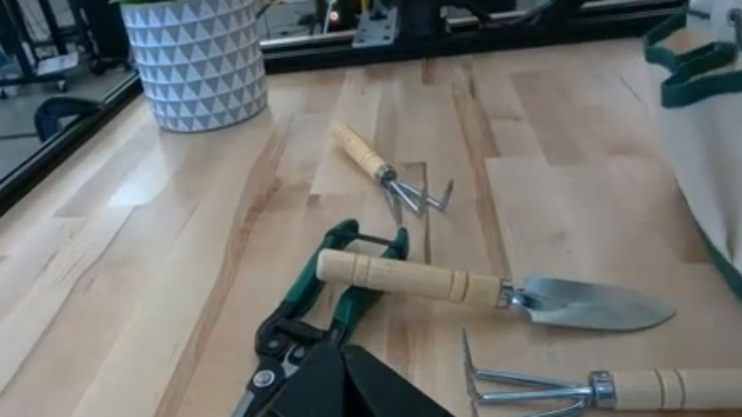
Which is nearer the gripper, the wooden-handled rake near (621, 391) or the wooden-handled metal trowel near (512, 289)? the wooden-handled rake
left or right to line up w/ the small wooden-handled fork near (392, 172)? right
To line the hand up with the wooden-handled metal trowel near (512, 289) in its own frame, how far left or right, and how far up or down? 10.1 centimetres to the right, then 4.5 centimetres down
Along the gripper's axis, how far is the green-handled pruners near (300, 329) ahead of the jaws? ~15.7 centimetres
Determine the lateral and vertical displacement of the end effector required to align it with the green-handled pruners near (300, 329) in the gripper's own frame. 0.6 centimetres to the left, then 6.7 centimetres down
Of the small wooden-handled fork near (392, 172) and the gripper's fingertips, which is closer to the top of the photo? the small wooden-handled fork near (392, 172)
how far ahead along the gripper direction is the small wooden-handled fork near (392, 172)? ~30.8 centimetres
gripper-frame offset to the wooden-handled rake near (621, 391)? 12.2 centimetres to the right, then 6.3 centimetres down, then 9.1 centimetres forward
